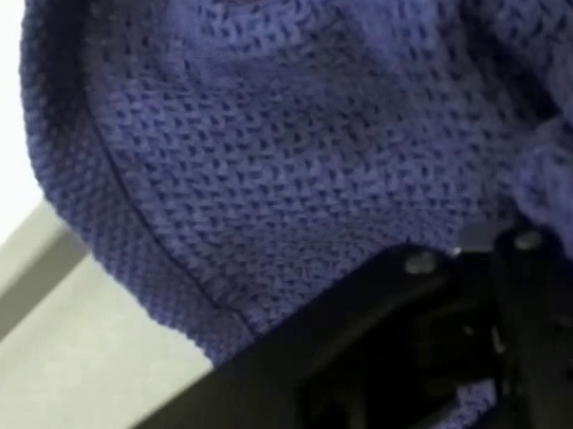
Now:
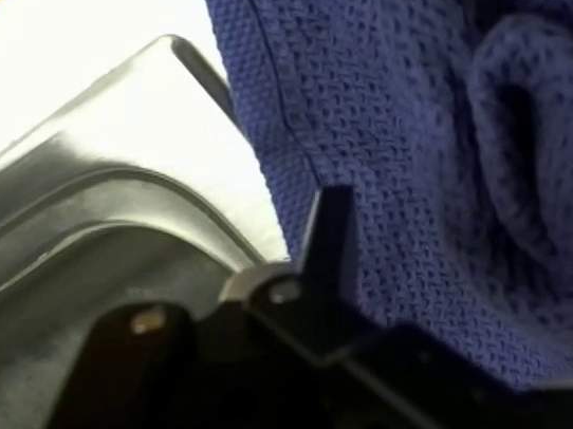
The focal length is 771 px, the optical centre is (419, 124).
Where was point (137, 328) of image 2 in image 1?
on the gripper
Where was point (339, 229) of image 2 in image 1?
on the gripper
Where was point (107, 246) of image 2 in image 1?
out of view
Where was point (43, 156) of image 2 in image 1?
out of view
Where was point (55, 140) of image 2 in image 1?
out of view
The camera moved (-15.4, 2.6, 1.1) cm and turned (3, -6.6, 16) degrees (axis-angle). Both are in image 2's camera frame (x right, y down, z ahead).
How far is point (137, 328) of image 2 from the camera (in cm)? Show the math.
In image 1: it moves with the camera, so can't triangulate
Depth ≈ 10.5 cm
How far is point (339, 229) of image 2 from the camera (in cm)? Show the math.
In image 1: it moves with the camera, so can't triangulate
Depth ≈ 13.4 cm
